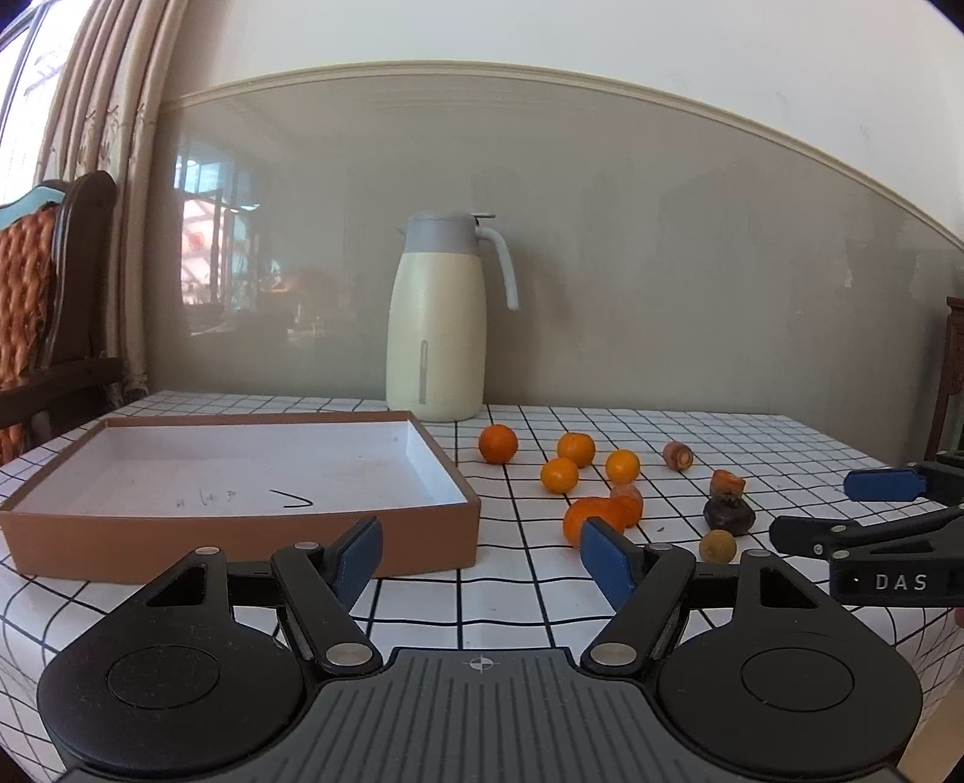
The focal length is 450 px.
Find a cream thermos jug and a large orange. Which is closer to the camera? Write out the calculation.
Cream thermos jug: at (437, 314), depth ≈ 55.2 cm
Large orange: at (497, 441), depth ≈ 44.8 cm
Depths: 44.8 < 55.2
Closer to the camera: large orange
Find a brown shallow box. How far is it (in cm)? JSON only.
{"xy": [145, 490], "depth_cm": 31.4}
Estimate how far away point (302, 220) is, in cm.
64.5
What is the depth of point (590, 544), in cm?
13.0
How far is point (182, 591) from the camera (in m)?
0.076
